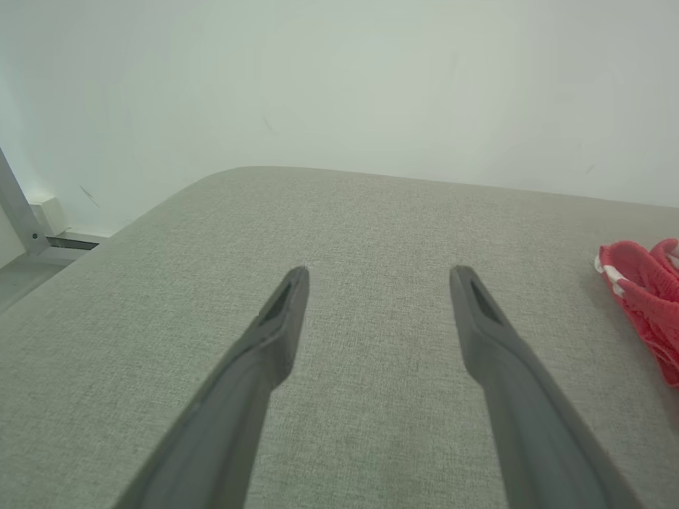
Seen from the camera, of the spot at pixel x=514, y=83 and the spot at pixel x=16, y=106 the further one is the spot at pixel x=16, y=106.
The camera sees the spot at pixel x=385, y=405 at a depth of 20.1 centimetres.
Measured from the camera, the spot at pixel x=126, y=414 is 20.8 centimetres away.
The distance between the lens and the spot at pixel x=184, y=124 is 72.3 centimetres.
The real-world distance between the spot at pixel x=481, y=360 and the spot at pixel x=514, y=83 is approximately 62.1 centimetres.
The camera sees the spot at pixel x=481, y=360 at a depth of 7.7 centimetres.
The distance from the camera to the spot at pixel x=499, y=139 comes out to 59.9 centimetres.
